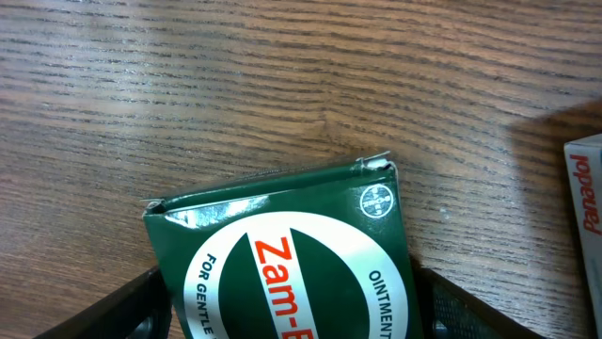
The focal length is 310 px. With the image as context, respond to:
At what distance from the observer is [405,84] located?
0.088 meters

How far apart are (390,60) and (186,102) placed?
0.063 meters

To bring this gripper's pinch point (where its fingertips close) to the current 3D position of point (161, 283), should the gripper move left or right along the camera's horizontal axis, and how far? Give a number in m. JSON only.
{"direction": "left", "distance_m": 0.037}

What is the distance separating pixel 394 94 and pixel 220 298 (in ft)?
0.236

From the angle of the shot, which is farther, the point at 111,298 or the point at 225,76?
the point at 225,76

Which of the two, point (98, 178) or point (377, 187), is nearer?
point (377, 187)

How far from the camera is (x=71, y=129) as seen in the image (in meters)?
0.101

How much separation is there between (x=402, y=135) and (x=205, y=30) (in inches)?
2.61

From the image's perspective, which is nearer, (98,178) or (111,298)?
(111,298)

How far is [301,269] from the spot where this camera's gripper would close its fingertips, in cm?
2.8

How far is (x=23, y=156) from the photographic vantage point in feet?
0.342

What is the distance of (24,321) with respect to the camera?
0.117 m

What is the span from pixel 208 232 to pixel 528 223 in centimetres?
9.3

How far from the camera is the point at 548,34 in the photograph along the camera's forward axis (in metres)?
0.082

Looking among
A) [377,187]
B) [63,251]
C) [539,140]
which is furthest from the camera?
[63,251]

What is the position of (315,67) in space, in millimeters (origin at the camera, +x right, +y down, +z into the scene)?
(5, -30, 89)

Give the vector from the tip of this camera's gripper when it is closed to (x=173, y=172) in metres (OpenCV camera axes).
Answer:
(-0.041, -0.033, 0.005)

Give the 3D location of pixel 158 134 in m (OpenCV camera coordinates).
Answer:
(-0.045, -0.011, 0.098)

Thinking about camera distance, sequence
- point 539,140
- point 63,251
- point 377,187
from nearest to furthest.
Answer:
point 377,187 → point 539,140 → point 63,251

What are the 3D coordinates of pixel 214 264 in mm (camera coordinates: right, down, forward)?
(-19, 22, 71)

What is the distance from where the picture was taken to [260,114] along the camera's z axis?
9.3 centimetres

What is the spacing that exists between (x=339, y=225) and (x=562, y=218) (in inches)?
2.86

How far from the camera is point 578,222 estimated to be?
0.087 metres

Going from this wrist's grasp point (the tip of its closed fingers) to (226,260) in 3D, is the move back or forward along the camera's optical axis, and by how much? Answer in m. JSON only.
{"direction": "back", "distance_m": 0.024}

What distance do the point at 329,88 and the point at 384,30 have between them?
2.2 centimetres

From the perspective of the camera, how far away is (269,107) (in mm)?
93

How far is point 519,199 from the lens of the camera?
0.296 feet
